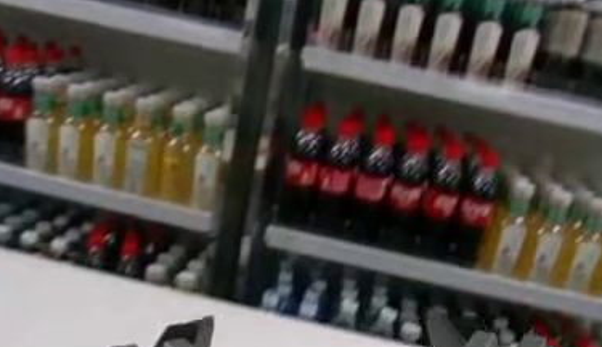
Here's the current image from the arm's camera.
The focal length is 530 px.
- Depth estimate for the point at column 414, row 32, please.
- 1010 millimetres
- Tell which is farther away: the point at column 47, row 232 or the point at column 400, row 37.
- The point at column 47, row 232
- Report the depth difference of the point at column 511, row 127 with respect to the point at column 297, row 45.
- 294 millimetres
